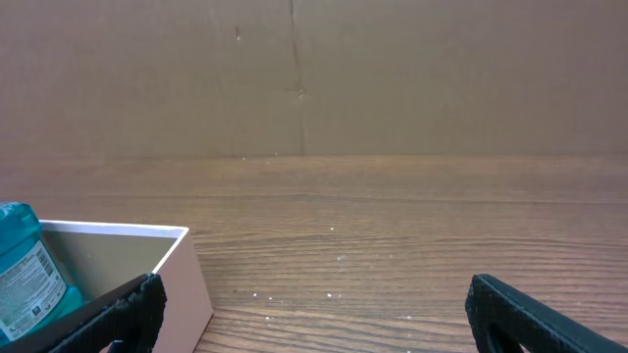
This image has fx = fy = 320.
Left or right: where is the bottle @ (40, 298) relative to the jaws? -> left
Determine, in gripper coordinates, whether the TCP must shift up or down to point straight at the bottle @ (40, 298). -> down
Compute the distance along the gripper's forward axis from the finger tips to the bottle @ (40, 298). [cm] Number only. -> 12.3
